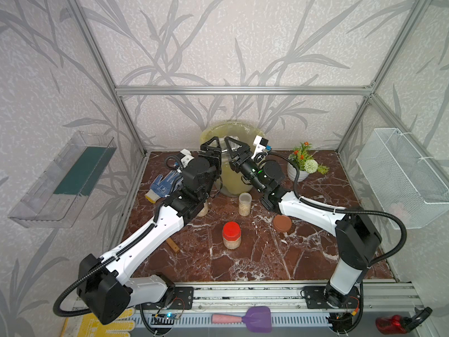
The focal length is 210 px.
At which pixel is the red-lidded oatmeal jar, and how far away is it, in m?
(231, 232), 0.780 m
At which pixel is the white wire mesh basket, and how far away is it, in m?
(417, 198), 0.615 m
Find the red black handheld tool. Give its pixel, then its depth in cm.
(396, 322), 63.2 cm
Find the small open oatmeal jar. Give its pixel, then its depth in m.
(245, 202), 0.916 m
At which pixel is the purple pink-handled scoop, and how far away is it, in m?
(257, 319), 0.706 m
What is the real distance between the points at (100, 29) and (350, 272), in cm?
116.9
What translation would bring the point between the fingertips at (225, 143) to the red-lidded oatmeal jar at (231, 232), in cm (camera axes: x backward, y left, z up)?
-6.7, -2.1, -32.7
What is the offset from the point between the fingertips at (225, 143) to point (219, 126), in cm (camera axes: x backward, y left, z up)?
-23.5, 3.4, 10.5
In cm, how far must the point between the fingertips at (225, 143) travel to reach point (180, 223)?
31.8
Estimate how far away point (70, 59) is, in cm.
72.3
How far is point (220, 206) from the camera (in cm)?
99.9
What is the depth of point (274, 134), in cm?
119.6
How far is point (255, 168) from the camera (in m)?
0.667
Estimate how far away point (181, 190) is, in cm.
57.8
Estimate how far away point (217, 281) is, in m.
0.793
